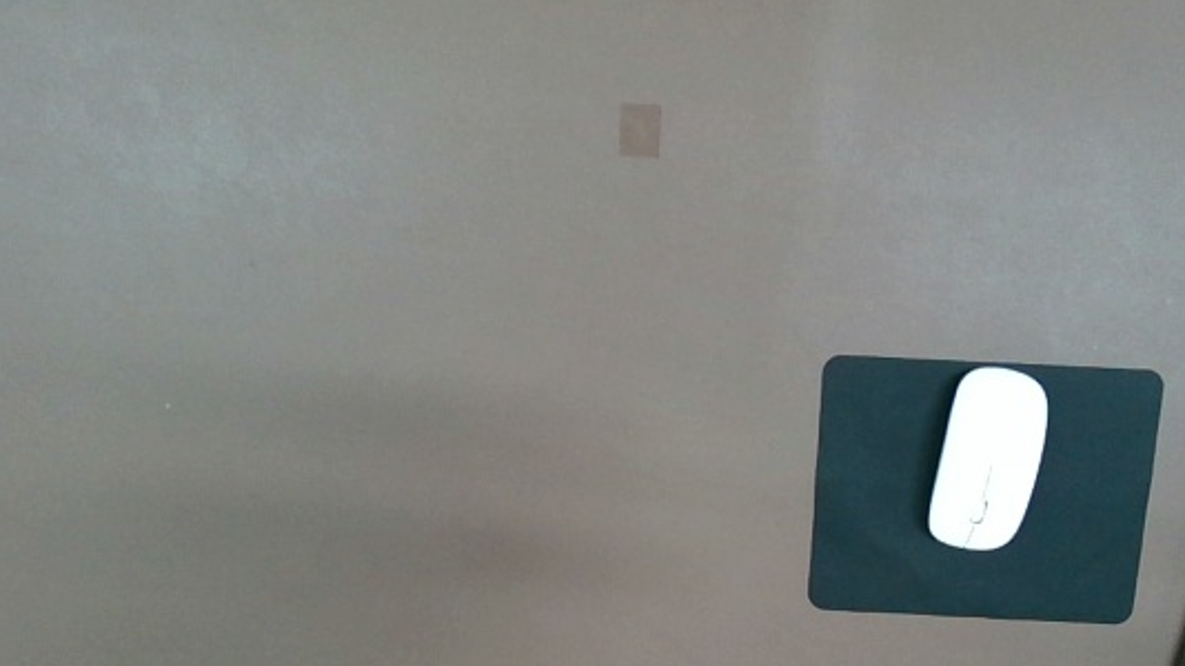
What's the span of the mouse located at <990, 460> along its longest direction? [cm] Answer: ~11.4 cm
